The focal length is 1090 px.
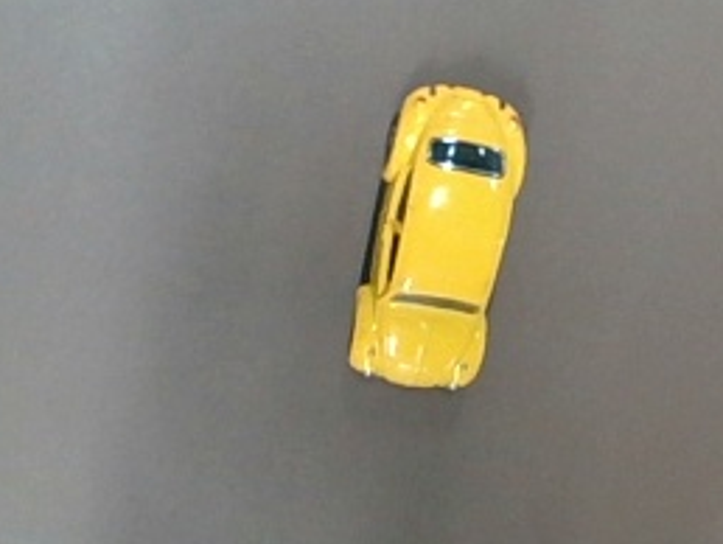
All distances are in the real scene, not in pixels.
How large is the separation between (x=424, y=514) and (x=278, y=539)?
0.057m

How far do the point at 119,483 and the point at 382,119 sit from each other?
165mm

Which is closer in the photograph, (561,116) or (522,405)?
(561,116)

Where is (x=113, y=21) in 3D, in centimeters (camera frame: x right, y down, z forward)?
(-8.0, -8.2, 37.0)

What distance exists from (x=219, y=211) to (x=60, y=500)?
0.402 ft

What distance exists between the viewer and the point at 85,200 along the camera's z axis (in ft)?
1.258

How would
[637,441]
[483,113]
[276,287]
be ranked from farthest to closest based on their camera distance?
[637,441] > [276,287] > [483,113]

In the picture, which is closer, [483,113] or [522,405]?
[483,113]

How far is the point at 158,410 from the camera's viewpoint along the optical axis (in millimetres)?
404

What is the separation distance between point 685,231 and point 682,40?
0.234 feet

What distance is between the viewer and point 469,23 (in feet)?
1.244

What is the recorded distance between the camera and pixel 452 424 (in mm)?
416

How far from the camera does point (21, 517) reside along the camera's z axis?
409 millimetres

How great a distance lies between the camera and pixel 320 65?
37.9 cm

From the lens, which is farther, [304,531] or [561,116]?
[304,531]

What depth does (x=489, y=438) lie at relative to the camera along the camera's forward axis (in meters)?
0.419

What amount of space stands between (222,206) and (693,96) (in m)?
0.175

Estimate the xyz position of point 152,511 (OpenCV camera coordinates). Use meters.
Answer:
(-0.077, 0.089, 0.413)

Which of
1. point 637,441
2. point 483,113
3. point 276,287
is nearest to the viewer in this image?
point 483,113

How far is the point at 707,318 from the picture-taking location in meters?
0.414

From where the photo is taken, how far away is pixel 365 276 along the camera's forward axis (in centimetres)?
39.6

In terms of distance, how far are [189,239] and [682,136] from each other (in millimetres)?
183

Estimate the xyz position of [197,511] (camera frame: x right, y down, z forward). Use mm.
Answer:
(-61, 90, 415)
